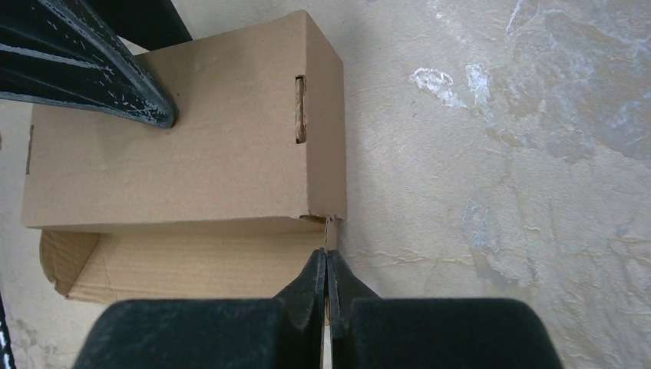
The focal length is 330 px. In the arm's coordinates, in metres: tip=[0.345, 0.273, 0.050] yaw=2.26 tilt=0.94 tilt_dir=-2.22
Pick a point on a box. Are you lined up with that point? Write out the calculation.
Box: pixel (182, 211)
Where the gripper would land if lowered vertically: (349, 242)
Offset right in the picture ≈ -0.064 m
Offset up in the picture ≈ 0.017 m
Picture right, in the arm's axes = (cos(yaw), sin(yaw)) = (cos(2.26), sin(2.26)) = (-0.636, 0.772)
Picture up, in the arm's axes = (-sin(yaw), cos(yaw)) = (-0.772, -0.636)
Move = offset right × picture right + offset up × picture up = -0.064 × (-0.636, 0.772) + 0.017 × (-0.772, -0.636) = (0.028, -0.060) m
Target = tip + move = (0.345, 0.273) + (0.028, -0.060) = (0.373, 0.213) m
Distance to move = √(0.028² + (-0.060)²) = 0.066 m
Lined up (within 0.02 m)? 0.066 ≥ 0.02, so no
